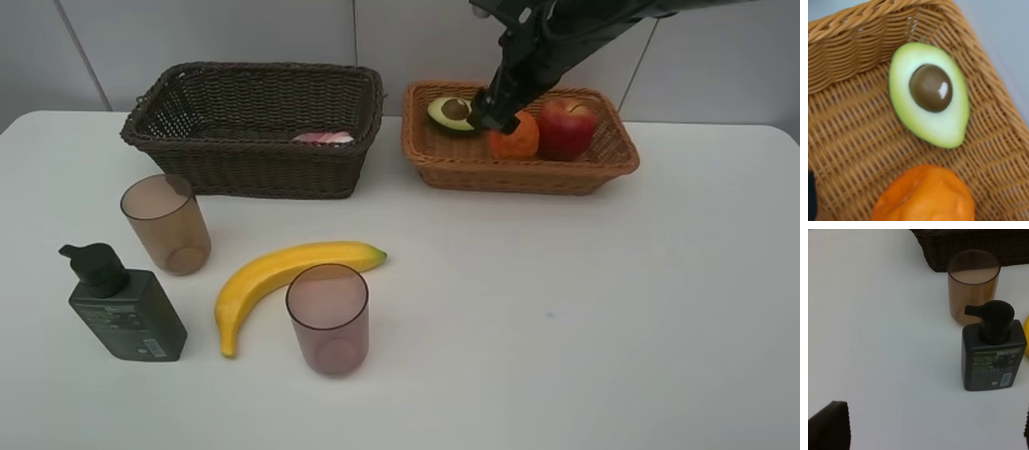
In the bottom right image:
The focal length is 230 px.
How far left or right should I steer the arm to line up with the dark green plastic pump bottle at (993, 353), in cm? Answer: Right by 6.8 cm.
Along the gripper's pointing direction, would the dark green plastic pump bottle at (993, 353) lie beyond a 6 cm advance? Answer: Yes.
